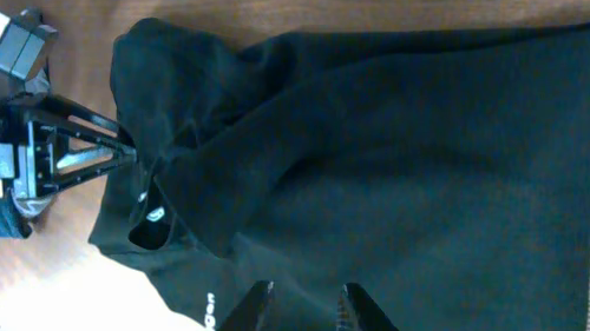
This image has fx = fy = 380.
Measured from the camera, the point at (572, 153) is 15 cm away.
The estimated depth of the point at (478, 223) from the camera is 17 cm.
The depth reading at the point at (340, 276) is 22 cm.
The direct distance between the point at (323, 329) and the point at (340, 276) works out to 5 cm.
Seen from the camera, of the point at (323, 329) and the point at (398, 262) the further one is the point at (323, 329).
